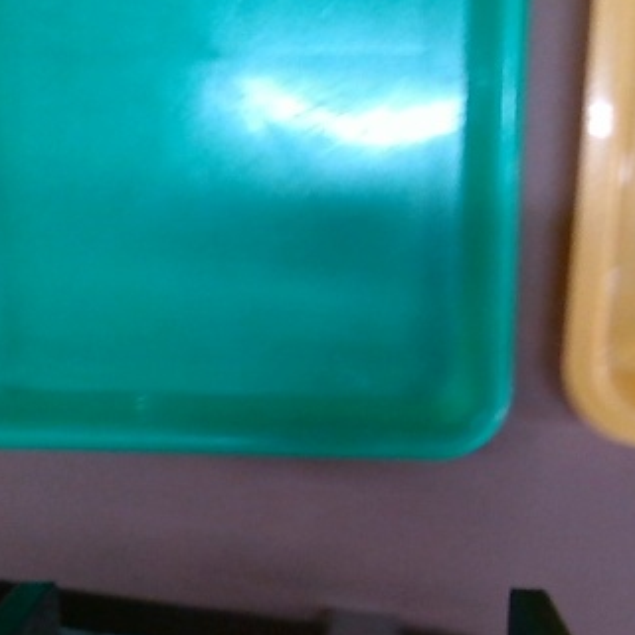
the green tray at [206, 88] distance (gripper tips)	23.1 cm.
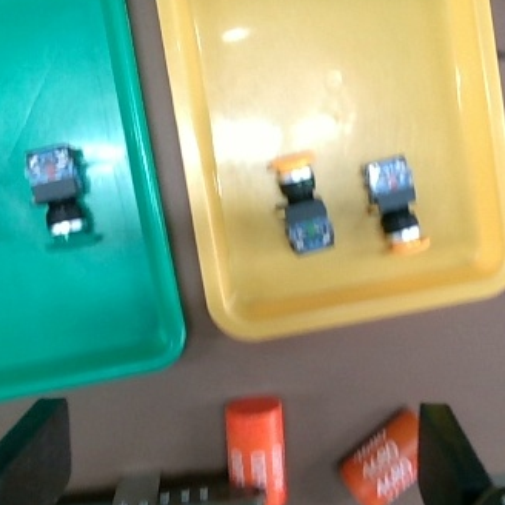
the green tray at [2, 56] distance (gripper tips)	41.8 cm.
